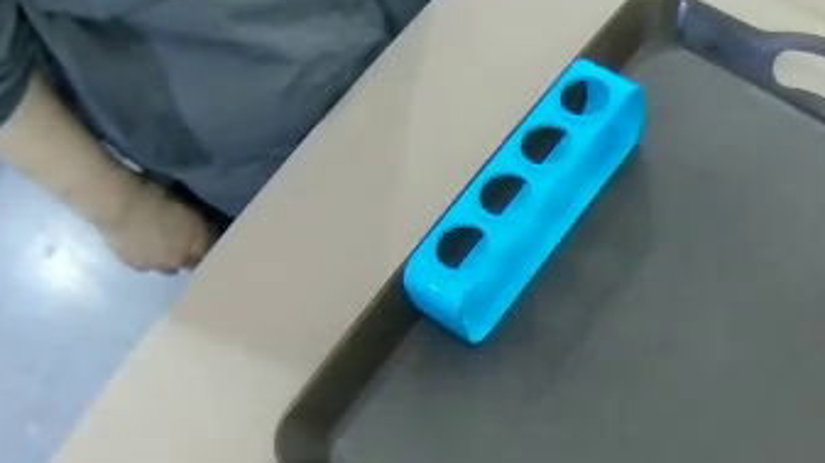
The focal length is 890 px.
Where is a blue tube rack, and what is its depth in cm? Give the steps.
Location: (485, 248)
Endpoints: (431, 319), (619, 77)
Size in the image = sqrt((619 - 431)^2 + (319 - 77)^2) = 306 px
Physical size: about 17.2 cm
Distance from the camera = focal length * physical size / size in the image = 890 * 17.2 / 306 = 50.0 cm
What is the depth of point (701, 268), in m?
0.51
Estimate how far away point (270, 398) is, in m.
0.51
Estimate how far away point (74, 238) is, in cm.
165.7
